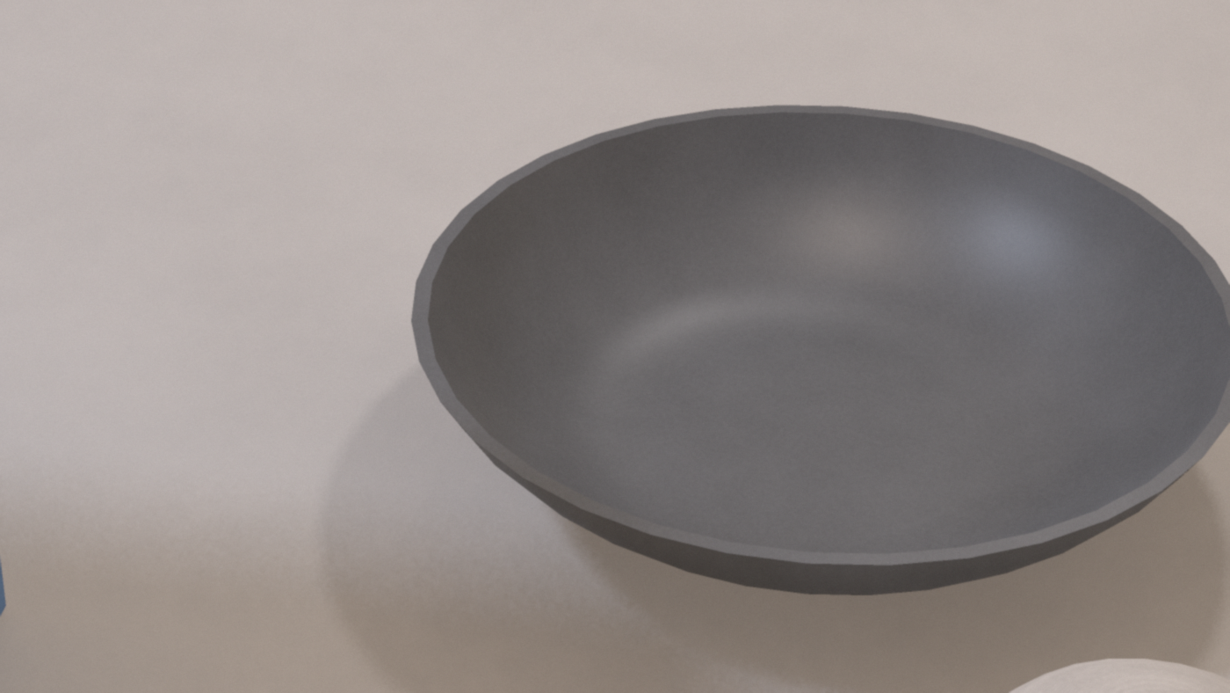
Prompt: Checking: how far is the bowl near (x=827, y=345) from my camera right now?
Response: It's roughly 608mm from the lens.

Prompt: Estimate the distance between the camera and point (x=32, y=403).
Response: It's roughly 595mm from the lens.

Prompt: Please report the distance between the lens and point (x=869, y=265).
Response: Looks like 622mm.

Prompt: Let me know the depth of point (x=490, y=537).
Response: 562mm from the camera.

Prompt: Compare the depth of point (x=958, y=243) and point (x=1145, y=53). Which is farther?
Response: That's point (x=1145, y=53).

